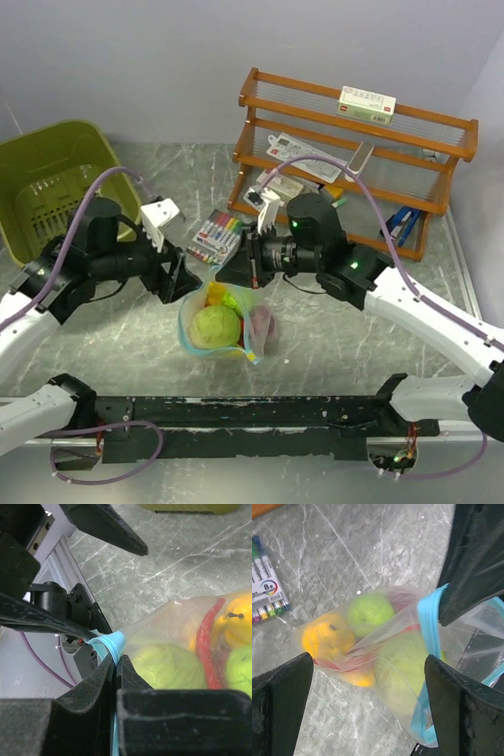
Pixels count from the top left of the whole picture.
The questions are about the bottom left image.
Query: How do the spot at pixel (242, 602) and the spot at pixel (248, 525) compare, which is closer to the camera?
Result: the spot at pixel (242, 602)
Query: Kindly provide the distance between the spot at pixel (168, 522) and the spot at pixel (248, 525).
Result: ~15.2 centimeters
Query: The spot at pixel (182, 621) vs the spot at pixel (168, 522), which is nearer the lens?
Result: the spot at pixel (182, 621)
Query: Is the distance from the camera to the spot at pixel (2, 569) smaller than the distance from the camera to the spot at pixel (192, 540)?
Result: yep
